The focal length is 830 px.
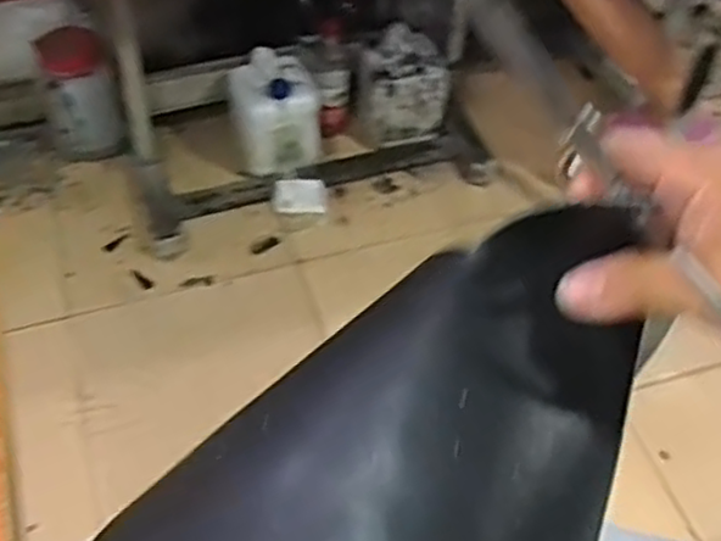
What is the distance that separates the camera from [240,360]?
5.714ft

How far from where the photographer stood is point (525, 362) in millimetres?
317

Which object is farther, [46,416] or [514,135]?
[514,135]

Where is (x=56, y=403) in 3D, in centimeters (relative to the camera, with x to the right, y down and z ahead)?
(-58.0, 25.5, 155.7)

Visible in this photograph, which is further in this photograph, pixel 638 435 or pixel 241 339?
pixel 241 339

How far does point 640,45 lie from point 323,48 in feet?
2.27

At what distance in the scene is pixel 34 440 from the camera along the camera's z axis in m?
1.51

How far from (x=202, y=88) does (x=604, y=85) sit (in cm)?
102.0

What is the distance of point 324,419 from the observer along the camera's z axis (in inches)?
14.23

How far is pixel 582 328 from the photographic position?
0.33m

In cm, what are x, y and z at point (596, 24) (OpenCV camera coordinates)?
(42.8, -44.6, 152.7)

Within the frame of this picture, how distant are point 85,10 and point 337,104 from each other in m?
0.59

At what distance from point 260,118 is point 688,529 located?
3.806 feet

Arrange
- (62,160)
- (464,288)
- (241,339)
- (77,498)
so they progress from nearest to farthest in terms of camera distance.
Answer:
(464,288), (77,498), (241,339), (62,160)

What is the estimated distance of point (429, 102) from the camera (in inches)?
75.40

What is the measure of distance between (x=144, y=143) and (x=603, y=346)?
1.68m

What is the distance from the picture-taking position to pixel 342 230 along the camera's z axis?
1.86 m

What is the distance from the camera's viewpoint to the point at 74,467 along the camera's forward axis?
153.0 cm

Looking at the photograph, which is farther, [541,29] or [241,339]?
[541,29]

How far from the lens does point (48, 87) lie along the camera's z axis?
1792mm

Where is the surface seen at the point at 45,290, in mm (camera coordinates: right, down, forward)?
(-648, 41, 1678)

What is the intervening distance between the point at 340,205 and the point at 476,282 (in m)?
1.59

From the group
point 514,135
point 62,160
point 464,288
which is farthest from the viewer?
point 514,135
